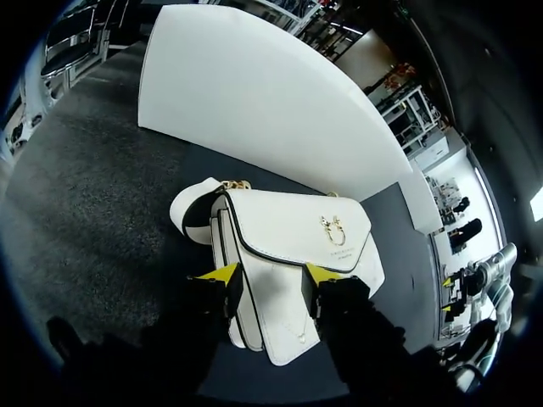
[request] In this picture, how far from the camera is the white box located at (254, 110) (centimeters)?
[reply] Roughly 16.1 cm.
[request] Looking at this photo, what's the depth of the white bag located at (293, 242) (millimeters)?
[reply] The white bag located at (293, 242) sits about 127 mm away.
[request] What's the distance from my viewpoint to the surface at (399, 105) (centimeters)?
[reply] That's 231.5 cm.
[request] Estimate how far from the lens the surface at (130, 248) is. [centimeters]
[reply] Around 11.5 cm.
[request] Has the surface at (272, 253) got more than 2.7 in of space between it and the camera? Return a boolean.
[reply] True
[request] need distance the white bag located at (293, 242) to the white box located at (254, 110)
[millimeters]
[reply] It comes to 128 mm.
